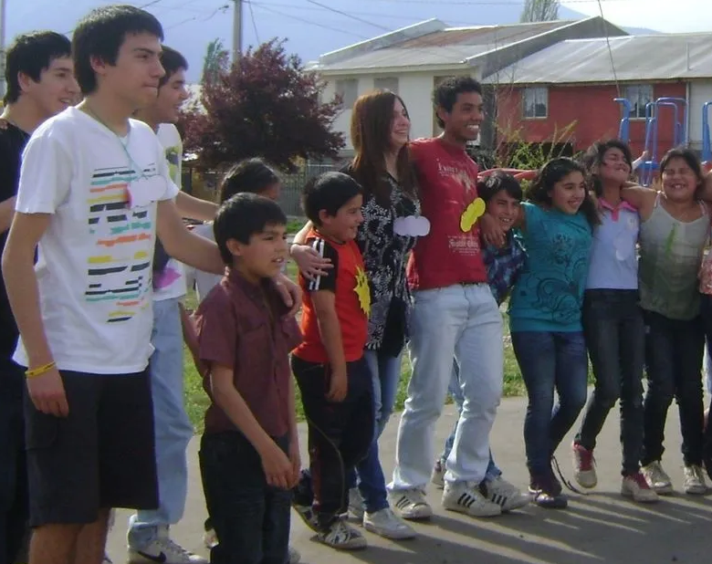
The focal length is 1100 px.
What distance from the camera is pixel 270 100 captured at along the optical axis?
34400 millimetres

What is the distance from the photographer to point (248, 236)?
3774mm

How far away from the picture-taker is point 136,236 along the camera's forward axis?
3301 mm

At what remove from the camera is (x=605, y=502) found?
544 cm

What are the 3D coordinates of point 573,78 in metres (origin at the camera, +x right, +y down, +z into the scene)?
(8.40, -7.87, 42.27)

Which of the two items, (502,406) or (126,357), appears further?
(502,406)

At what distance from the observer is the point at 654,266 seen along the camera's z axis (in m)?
5.48

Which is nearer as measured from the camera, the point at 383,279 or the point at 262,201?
the point at 262,201

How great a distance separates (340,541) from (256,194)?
5.12ft

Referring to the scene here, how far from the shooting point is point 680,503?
5.44 meters

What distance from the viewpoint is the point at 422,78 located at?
46757 millimetres

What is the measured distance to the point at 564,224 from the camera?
5.32 meters

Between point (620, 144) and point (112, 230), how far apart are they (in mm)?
3111

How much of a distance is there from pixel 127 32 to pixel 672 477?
393cm

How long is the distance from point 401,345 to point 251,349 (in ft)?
4.46

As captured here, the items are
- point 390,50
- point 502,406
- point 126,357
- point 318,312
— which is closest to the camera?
point 126,357

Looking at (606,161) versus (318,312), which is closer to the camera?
(318,312)

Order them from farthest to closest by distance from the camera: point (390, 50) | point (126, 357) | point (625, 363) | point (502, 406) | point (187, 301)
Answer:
point (390, 50)
point (187, 301)
point (502, 406)
point (625, 363)
point (126, 357)

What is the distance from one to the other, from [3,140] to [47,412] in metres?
1.02

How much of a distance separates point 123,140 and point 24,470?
3.84ft

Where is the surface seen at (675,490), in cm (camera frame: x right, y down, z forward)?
(165, 107, 564)

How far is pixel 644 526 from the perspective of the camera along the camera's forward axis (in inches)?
200

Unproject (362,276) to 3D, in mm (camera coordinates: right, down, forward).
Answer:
(29, -25, 4680)
